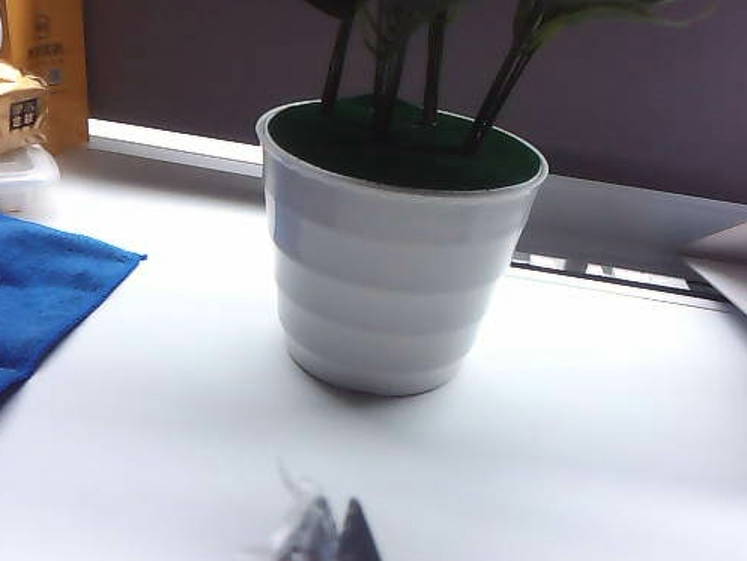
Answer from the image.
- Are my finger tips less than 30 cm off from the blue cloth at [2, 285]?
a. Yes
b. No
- b
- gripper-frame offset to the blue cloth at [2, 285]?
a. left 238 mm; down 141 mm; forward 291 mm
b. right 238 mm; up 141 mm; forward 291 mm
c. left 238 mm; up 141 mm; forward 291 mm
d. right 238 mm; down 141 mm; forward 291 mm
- a
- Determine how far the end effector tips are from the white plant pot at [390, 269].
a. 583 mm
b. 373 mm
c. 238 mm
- c
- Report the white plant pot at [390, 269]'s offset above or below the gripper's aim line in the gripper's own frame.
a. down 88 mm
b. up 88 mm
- a
